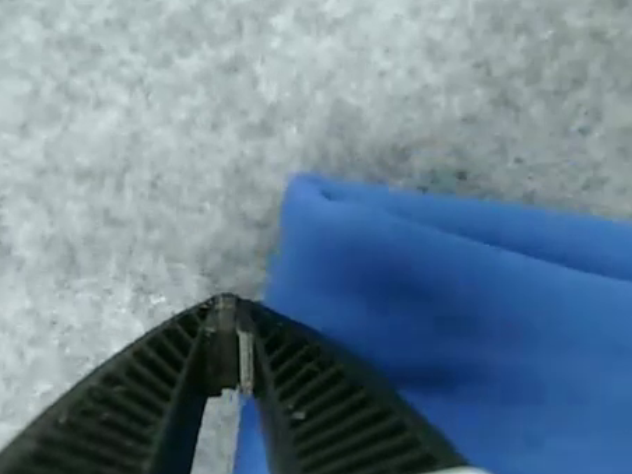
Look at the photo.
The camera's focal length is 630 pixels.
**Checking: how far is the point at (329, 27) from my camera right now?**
approx. 14.4cm

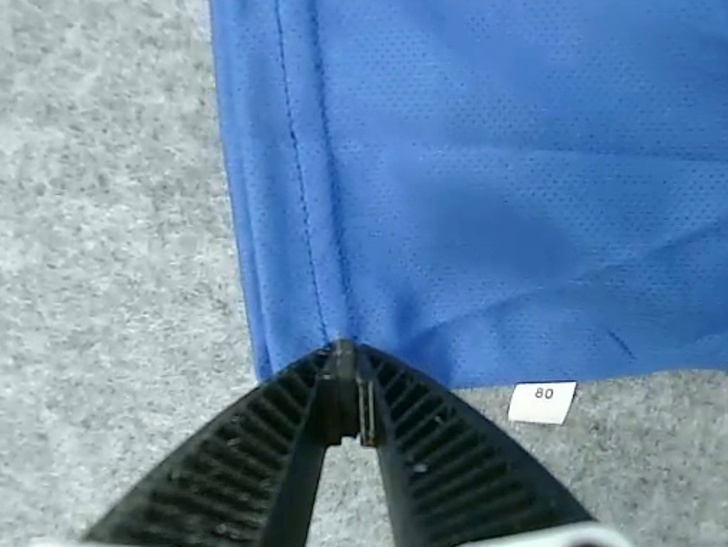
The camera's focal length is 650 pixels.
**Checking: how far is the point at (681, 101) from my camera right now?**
approx. 13.8cm

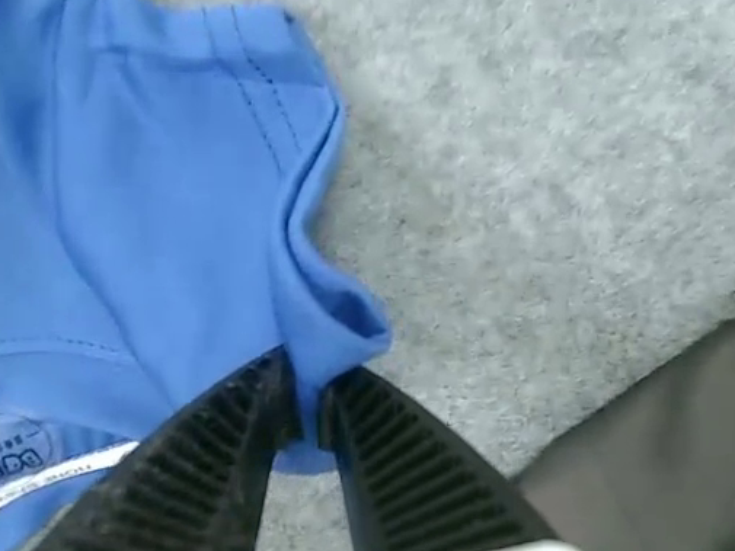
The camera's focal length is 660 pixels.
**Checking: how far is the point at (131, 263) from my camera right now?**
approx. 16.1cm

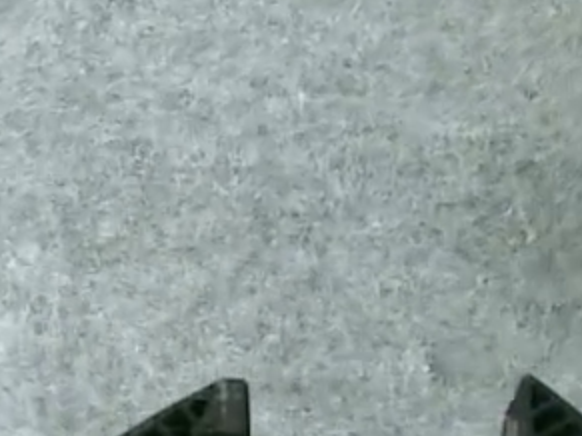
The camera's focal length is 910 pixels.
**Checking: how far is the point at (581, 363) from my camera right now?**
approx. 23.3cm

